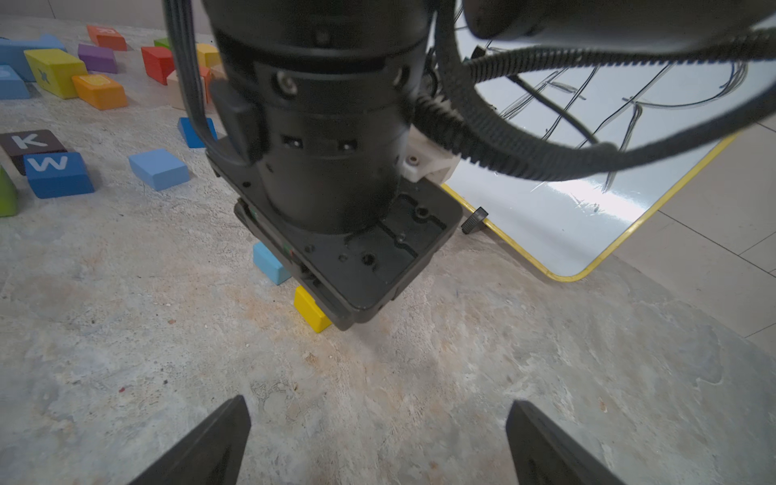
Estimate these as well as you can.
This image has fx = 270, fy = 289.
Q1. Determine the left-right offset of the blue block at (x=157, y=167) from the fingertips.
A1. It comes to 18.8 centimeters to the left.

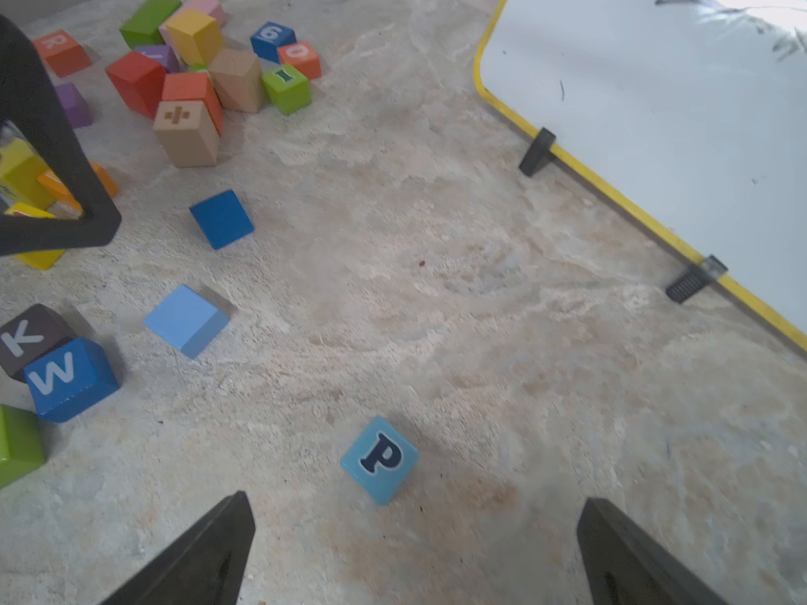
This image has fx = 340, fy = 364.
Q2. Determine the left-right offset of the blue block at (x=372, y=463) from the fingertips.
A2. It comes to 2.1 centimeters to the left.

